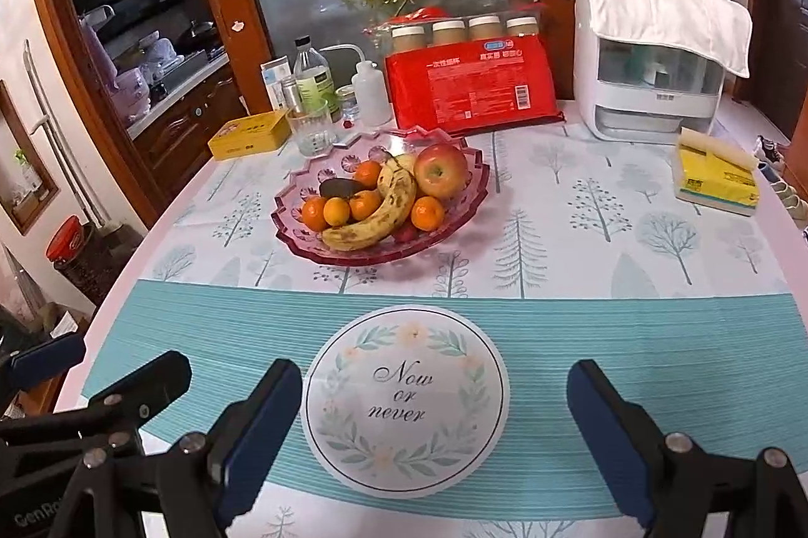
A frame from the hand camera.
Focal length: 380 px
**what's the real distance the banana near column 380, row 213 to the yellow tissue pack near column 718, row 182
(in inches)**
18.4 inches

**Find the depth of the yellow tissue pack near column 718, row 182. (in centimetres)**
42.4 centimetres

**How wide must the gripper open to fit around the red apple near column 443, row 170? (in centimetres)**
6.4 centimetres

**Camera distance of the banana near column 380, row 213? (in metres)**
0.436 metres

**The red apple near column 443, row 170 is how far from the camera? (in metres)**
0.445 metres

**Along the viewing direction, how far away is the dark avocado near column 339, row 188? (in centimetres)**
48.5 centimetres

